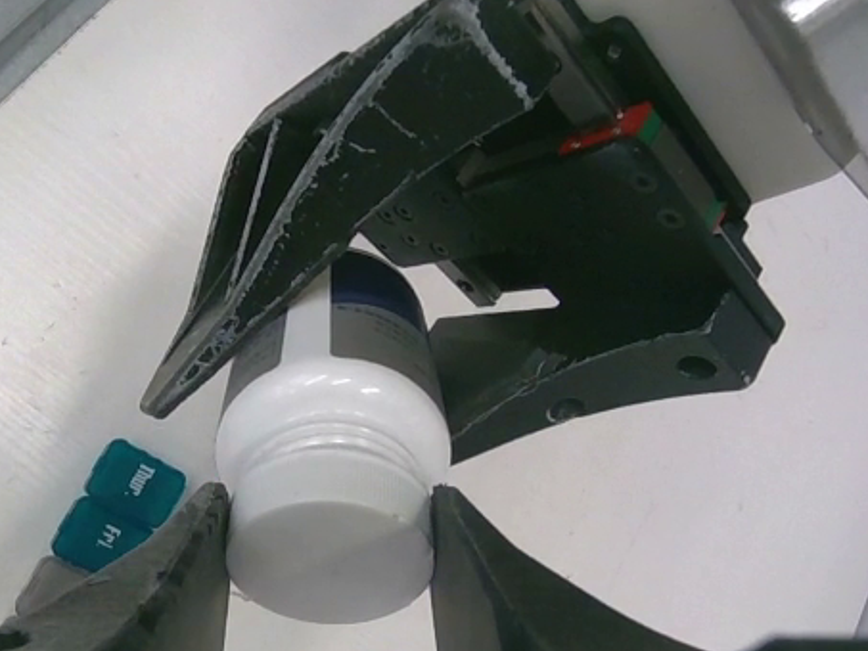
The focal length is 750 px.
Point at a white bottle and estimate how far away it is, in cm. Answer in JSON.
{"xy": [334, 448], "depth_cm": 13.3}
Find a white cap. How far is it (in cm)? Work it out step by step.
Pixel: (330, 525)
Edge pixels: (230, 535), (430, 535)
Span in the image = 430 - 230 = 200 px
True span ≈ 3.5 cm
Distance from the camera = focal length × true span / span in the image = 750 × 3.5 / 200 = 13.1 cm
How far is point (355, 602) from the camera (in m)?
0.142
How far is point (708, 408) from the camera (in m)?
0.537
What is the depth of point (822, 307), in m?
0.608
